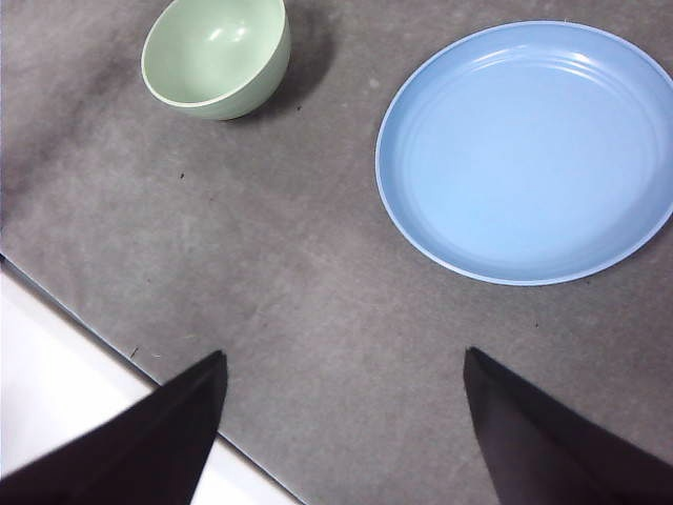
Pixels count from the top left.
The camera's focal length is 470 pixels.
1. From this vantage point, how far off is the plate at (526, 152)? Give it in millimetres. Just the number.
344
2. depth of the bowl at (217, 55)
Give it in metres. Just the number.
0.451
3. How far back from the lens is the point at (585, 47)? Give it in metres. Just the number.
0.341
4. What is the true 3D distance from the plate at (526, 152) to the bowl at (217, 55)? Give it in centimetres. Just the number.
29.7
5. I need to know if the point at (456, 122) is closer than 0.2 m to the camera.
no
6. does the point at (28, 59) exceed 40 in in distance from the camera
no
